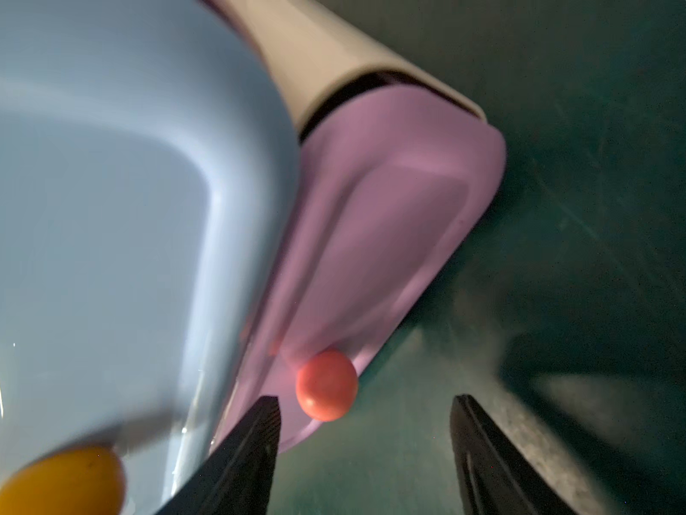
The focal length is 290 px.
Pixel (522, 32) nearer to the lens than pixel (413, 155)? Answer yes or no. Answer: no
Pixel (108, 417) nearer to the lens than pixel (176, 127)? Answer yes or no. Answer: no
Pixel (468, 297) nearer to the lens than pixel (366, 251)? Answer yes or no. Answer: no
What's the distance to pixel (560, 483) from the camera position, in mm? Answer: 86 millimetres
